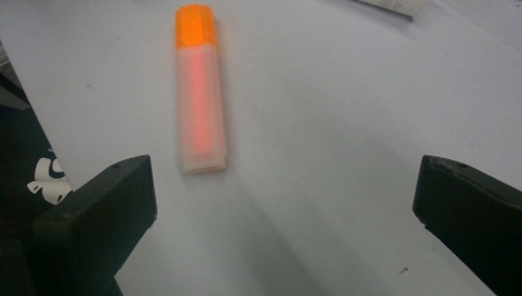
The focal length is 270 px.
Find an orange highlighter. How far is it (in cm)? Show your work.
Pixel: (200, 104)
Edges: (179, 90), (219, 87)
Span in the image = √((219 − 179)² + (90 − 87)²) = 40 px
Physical span ≈ 2.5 cm
Depth = focal length × physical span / span in the image = 270 × 2.5 / 40 = 16.9 cm
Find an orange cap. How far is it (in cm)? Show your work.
Pixel: (195, 17)
Edges: (176, 26), (213, 24)
Span in the image = √((213 − 176)² + (26 − 24)²) = 37 px
Physical span ≈ 2.4 cm
Depth = focal length × physical span / span in the image = 270 × 2.4 / 37 = 17.5 cm
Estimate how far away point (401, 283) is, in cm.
13.1
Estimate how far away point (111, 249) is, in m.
0.067
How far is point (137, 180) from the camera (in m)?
0.079
